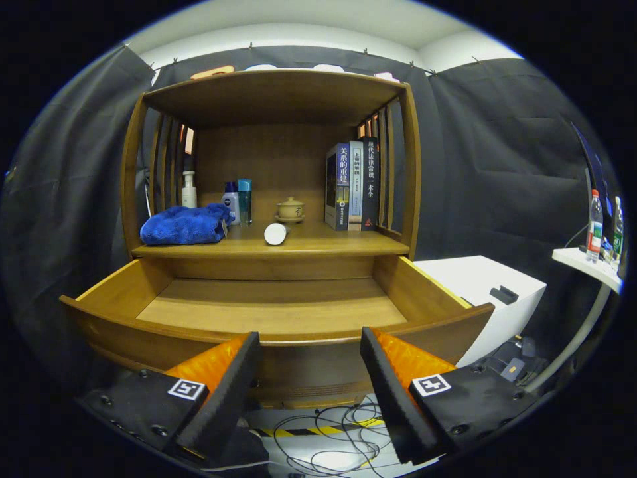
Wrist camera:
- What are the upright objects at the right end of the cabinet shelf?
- They are thick books standing side by side.
- Judging by depth only, is the white pump bottle located at (188, 189) nearer to the viewer than the folded blue towel located at (183, 226)?
- No.
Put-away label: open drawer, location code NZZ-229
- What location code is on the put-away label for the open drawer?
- NZZ-229
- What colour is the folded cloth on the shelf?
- Bright blue
- Give me the depth of the spot located at (490, 285). Use centimeters.
- 52.6 centimeters.
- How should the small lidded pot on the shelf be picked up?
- Grip it gently around the body and keep it upright so the lid doesn't fall off.
